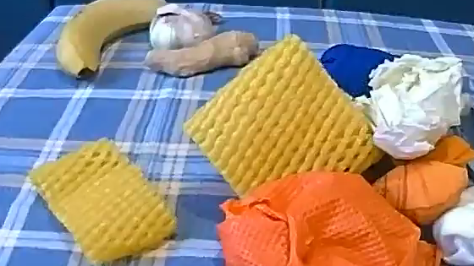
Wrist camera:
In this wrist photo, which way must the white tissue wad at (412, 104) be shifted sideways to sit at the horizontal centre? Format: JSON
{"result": "left"}
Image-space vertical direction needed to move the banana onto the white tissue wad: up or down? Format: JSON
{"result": "down"}
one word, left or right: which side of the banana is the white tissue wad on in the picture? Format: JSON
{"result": "right"}
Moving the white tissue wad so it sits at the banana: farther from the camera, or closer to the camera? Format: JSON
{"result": "farther"}
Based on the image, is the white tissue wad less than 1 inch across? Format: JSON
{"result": false}
